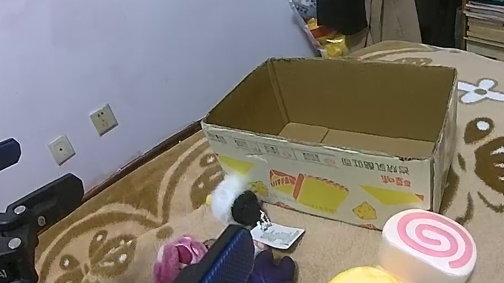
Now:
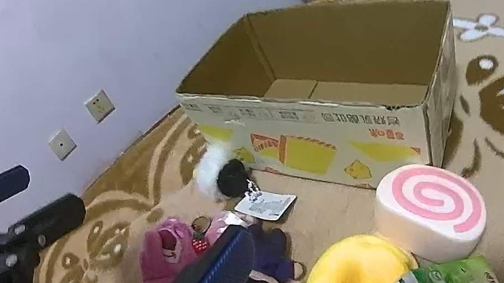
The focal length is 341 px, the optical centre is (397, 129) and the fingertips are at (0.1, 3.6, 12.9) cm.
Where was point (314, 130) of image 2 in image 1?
[331, 172]
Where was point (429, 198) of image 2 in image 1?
[428, 238]
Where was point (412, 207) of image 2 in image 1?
[414, 244]
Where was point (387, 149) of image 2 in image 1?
[394, 194]
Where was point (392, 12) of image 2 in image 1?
[405, 73]
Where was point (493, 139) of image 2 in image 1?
[485, 192]
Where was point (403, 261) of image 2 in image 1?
out of view
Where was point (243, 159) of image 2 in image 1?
[257, 192]
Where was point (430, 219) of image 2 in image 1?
[429, 256]
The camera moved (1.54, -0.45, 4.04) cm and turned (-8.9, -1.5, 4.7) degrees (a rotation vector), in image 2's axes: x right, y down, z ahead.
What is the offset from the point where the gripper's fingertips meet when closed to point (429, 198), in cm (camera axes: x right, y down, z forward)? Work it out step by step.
In image 1: (428, 238)
Lens distortion: too large to triangulate
Depth: about 23.3 cm
Right of the camera = (x - centre x) * depth / focal length = (429 - 397) * 23.3 / 341 = 2.2 cm
Down from the camera = (y - centre y) * depth / focal length = (198 - 129) * 23.3 / 341 = 4.7 cm
From the fingertips = (right, down, depth) - fingertips = (2.2, 4.7, 23.3) - (0.1, 3.6, 12.9) = (2.1, 1.1, 10.4) cm
Between the fingers? no
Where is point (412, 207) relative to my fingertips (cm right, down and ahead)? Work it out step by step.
In image 1: (414, 244)
Lens distortion: too large to triangulate
Depth: about 22.7 cm
Right of the camera = (x - centre x) * depth / focal length = (412 - 397) * 22.7 / 341 = 1.0 cm
Down from the camera = (y - centre y) * depth / focal length = (207 - 129) * 22.7 / 341 = 5.2 cm
From the fingertips = (right, down, depth) - fingertips = (1.0, 5.2, 22.7) - (0.1, 3.6, 12.9) = (0.9, 1.6, 9.8) cm
Between the fingers? no
